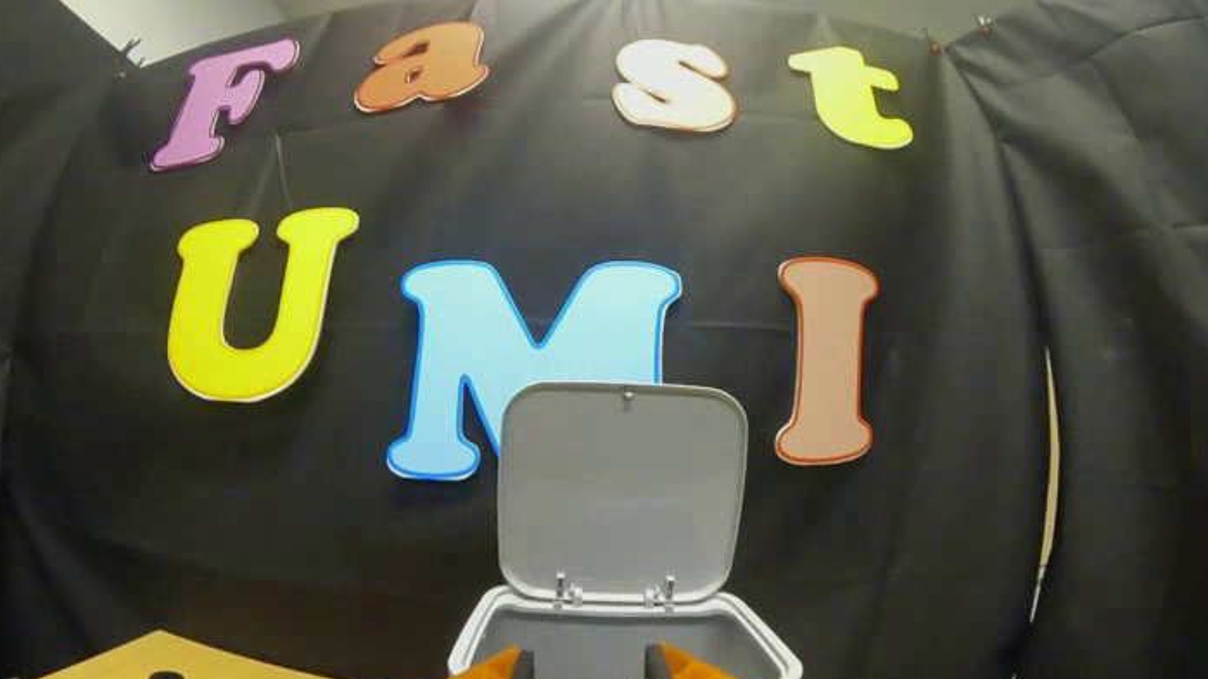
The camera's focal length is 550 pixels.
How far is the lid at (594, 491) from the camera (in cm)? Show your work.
Actual size ~ 19.1 cm
Edges: (497, 489), (741, 496)
Size in pixels = sqrt((741 - 497)**2 + (496 - 489)**2) = 244 px
Distance = focal length * actual size / size in pixels = 550 * 19.1 / 244 = 43.1 cm
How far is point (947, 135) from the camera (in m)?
0.639
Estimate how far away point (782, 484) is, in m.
0.657
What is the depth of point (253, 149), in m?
0.631
